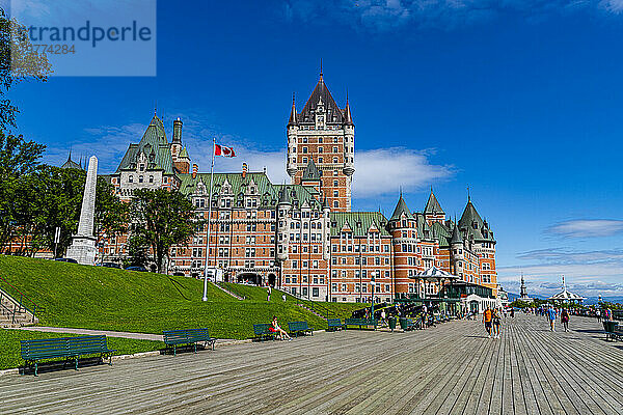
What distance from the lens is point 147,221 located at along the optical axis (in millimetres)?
74125

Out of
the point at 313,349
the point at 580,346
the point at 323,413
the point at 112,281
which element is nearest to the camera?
the point at 323,413

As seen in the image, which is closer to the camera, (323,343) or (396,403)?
(396,403)

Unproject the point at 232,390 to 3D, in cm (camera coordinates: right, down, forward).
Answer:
(-208, 479, 1212)

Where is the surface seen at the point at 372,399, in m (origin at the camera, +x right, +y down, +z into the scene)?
(1.50, 4.76, 11.46)

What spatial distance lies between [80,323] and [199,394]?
2199cm

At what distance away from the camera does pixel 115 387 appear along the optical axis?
12.3 metres

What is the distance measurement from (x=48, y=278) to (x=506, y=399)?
3668 cm

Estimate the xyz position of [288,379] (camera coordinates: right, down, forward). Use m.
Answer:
(-0.70, 5.18, 13.98)

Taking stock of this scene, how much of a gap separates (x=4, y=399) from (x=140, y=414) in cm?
368

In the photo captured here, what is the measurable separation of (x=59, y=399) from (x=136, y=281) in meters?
41.3

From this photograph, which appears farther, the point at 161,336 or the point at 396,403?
the point at 161,336

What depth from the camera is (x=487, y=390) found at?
13.0 meters

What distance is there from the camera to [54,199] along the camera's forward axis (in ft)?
190

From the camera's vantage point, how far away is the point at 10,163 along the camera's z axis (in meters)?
54.9

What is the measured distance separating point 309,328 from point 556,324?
38.3m

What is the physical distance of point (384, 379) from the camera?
1442 centimetres

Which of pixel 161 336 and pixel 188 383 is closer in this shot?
pixel 188 383

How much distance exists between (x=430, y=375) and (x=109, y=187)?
66.0m

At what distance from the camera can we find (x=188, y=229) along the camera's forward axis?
242 feet

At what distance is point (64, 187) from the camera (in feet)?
204

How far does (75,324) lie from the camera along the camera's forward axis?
95.9 ft

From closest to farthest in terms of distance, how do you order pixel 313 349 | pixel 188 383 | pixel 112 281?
pixel 188 383 → pixel 313 349 → pixel 112 281
